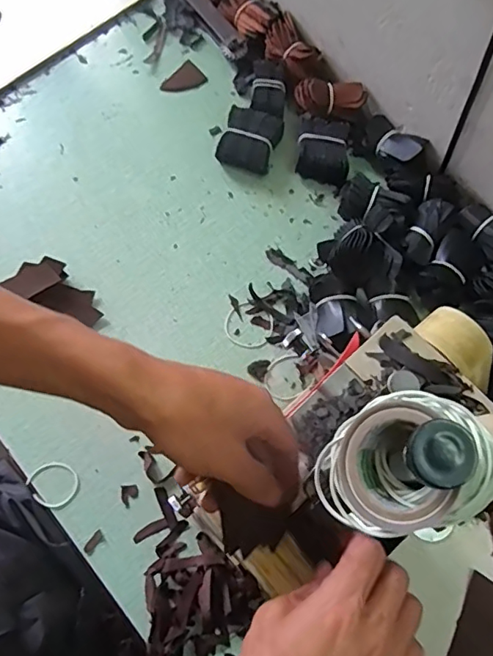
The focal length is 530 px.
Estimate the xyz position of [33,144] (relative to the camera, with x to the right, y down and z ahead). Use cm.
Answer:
(-24.5, -21.1, 64.5)

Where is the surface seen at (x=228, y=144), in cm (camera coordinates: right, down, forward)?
(-1.9, -20.7, 61.6)

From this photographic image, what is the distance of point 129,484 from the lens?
518 mm

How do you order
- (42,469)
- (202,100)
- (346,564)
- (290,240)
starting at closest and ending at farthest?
(346,564) < (42,469) < (290,240) < (202,100)

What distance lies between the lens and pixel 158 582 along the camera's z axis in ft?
1.577

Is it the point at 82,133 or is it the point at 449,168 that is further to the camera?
the point at 82,133

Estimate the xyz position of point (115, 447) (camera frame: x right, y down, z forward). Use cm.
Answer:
(-13.1, 12.1, 53.2)

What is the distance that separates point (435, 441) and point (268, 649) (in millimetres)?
174

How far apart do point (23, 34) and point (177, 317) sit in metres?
0.422

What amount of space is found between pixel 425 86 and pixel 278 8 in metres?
0.232

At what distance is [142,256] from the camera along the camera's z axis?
596mm

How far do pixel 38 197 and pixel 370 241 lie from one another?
0.380m

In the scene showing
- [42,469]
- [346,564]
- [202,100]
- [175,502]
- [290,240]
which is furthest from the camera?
[202,100]

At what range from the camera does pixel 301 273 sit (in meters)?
0.585

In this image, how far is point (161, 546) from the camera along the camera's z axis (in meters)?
0.496

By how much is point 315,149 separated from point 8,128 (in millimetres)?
360

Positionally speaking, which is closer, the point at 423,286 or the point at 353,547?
the point at 353,547

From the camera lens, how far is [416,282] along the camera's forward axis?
544 millimetres

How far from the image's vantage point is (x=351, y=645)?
10.24 inches

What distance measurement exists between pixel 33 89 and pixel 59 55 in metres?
0.055

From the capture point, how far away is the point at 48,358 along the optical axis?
28.3 centimetres

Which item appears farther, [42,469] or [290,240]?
[290,240]

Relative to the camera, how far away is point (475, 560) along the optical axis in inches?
13.67
